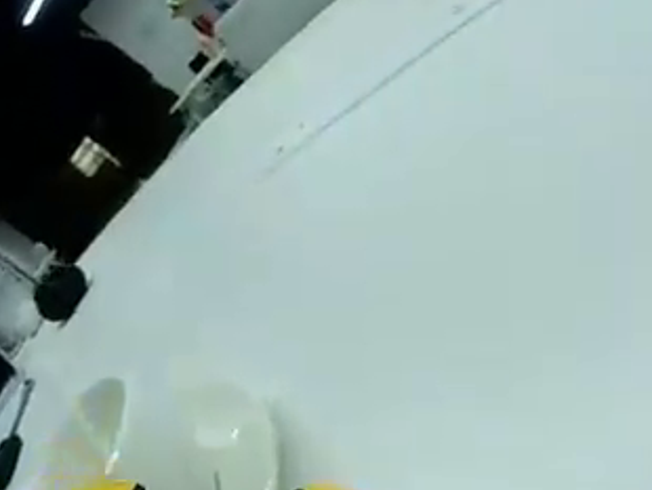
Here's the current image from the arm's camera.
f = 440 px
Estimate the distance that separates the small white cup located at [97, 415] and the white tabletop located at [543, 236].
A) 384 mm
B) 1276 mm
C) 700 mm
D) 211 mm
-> D
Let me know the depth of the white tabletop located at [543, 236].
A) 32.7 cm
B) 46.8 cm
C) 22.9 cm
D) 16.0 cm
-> D
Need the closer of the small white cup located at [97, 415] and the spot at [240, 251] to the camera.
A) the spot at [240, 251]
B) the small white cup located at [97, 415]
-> B
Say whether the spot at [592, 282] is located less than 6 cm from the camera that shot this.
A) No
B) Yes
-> A
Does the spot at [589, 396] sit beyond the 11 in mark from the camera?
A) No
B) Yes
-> A
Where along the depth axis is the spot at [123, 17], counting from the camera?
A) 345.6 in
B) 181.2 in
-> B
